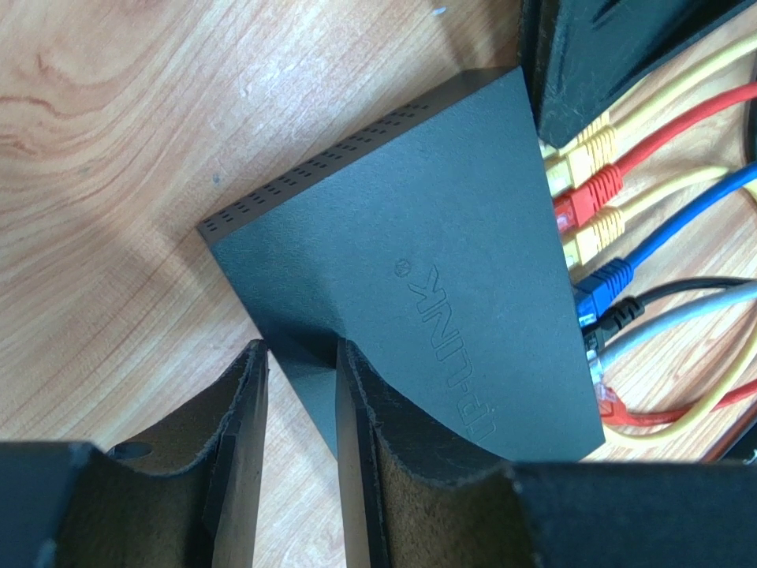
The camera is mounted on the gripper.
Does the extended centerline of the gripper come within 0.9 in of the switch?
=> no
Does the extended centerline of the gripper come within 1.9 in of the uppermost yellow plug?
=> no
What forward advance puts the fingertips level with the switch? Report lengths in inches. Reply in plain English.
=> About 0.9 in, forward only.
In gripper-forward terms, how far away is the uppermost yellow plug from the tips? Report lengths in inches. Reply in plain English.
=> That'd be 2.6 in.
